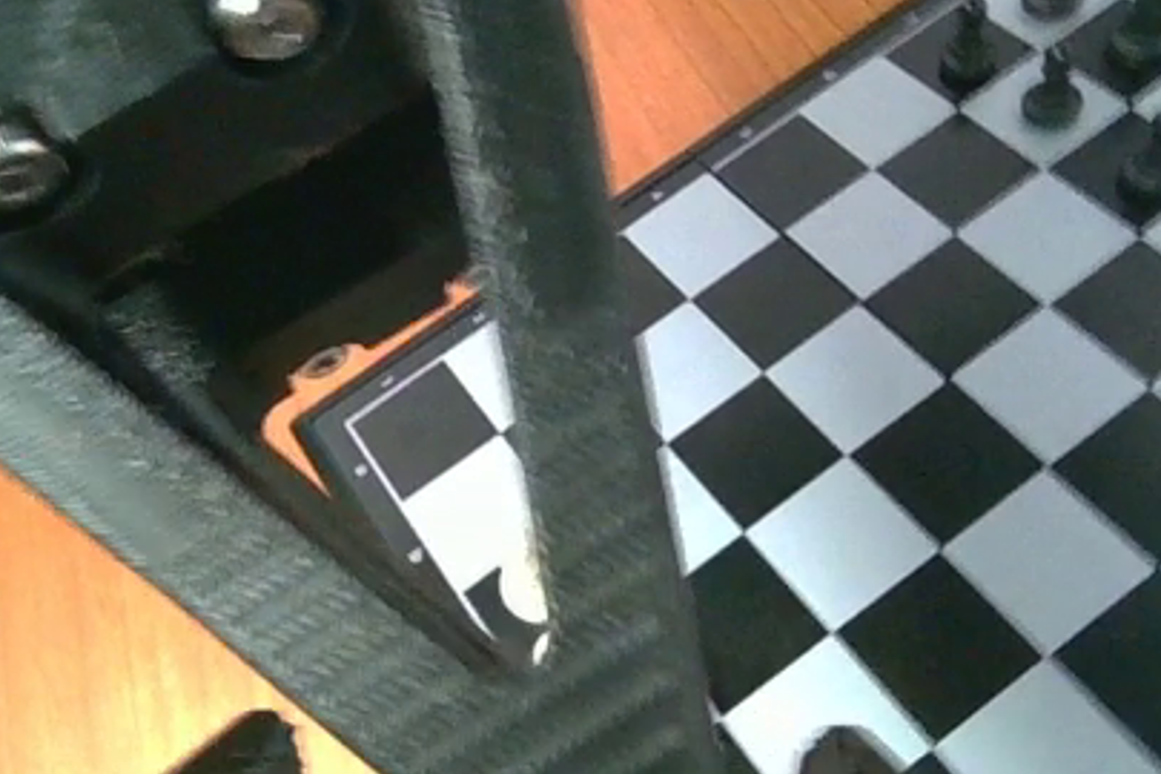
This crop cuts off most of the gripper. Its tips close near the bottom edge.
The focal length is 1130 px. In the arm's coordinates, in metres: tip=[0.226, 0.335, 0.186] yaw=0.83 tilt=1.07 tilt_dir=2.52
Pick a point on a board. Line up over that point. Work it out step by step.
Board: pixel (1047, 505)
Where the gripper would land: (563, 766)
Error right in the image ≈ 0.077 m
Error up in the image ≈ 0.091 m
Image right, in the arm's axes = (cos(yaw), sin(yaw)) = (cos(0.83), sin(0.83)) = (0.675, 0.738)
Image up, in the arm's axes = (-sin(yaw), cos(yaw)) = (-0.738, 0.675)
Move = error right × image right + error up × image up = 0.077 × (0.675, 0.738) + 0.091 × (-0.738, 0.675) = (-0.015, 0.118) m
Target = tip + move = (0.226, 0.335) + (-0.015, 0.118) = (0.211, 0.453) m
Distance to move = √((-0.015)² + 0.118²) = 0.119 m
Already lined up (within 0.02 m)? 0.119 ≥ 0.02, so no
